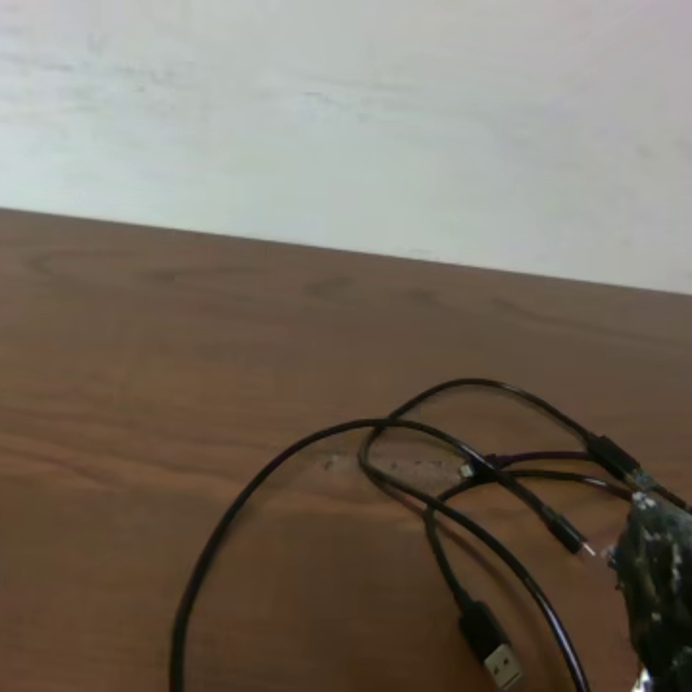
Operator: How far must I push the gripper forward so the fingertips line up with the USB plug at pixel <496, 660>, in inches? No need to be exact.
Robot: 4 inches
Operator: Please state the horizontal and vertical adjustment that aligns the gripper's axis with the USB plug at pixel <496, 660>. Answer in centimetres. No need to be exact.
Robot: 8 centimetres to the right / 15 centimetres down
